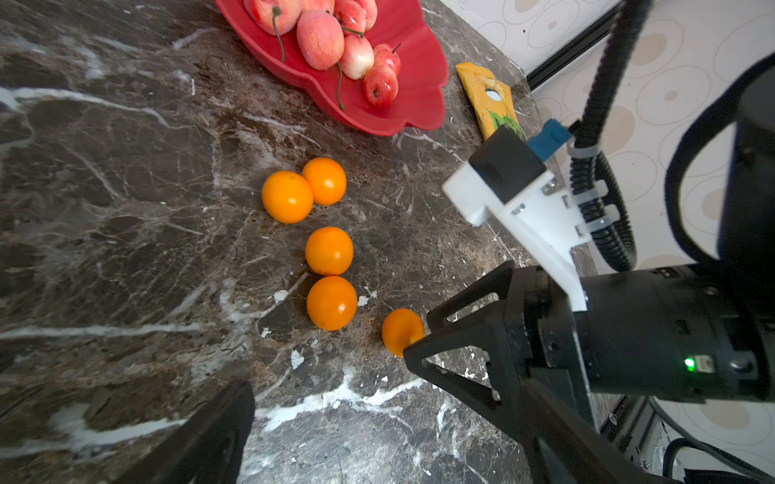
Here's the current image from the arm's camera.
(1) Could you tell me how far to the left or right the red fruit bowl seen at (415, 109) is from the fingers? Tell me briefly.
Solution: For the red fruit bowl: 3.4 cm right.
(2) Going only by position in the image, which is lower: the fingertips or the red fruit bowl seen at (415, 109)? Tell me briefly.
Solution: In the image, the fingertips appear lower than the red fruit bowl seen at (415, 109).
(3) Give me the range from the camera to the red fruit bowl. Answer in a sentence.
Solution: The red fruit bowl sits about 28.2 cm away.
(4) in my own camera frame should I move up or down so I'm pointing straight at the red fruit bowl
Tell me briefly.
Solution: Up, in its own frame.
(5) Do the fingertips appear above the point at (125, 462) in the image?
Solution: Yes.
